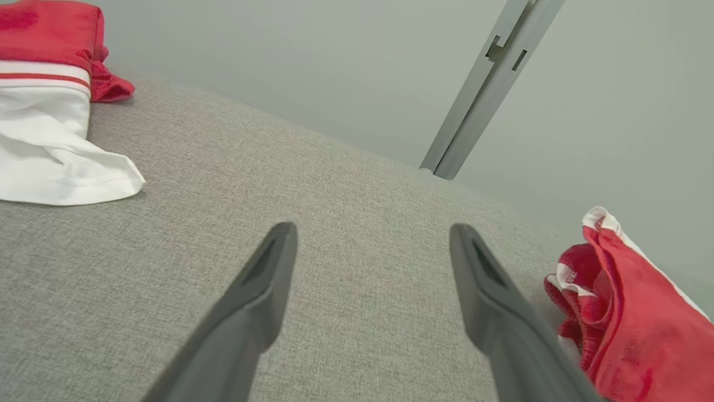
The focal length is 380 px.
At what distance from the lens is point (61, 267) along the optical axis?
0.180m

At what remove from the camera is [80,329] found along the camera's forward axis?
0.528ft

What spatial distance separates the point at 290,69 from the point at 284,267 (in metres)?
0.609

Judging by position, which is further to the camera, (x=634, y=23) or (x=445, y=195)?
(x=634, y=23)

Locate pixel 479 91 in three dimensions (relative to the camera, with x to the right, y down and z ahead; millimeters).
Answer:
(215, -191, 668)

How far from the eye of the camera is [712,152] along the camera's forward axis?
2.321ft

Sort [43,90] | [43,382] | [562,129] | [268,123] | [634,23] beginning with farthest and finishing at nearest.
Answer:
[562,129] > [634,23] > [268,123] > [43,90] > [43,382]

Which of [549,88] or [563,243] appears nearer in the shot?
[563,243]

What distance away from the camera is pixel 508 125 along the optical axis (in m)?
0.691

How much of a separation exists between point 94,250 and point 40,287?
3.0cm

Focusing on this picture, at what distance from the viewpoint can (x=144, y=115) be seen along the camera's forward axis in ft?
1.025

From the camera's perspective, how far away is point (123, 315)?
172 millimetres

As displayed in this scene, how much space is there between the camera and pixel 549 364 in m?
0.063

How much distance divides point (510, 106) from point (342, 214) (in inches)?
20.09

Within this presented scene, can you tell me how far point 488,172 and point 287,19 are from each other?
17.95 inches

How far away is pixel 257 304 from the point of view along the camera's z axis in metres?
0.078

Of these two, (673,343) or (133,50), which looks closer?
(673,343)

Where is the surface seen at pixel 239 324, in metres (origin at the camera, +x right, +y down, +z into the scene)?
(-0.023, 0.024, 0.073)

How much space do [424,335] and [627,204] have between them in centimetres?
76.8

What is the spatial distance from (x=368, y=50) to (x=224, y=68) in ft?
0.802

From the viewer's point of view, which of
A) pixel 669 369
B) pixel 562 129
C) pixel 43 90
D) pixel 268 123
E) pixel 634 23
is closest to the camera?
pixel 669 369

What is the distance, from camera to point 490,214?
391mm

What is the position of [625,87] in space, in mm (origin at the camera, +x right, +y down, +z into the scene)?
(466, -197, 648)
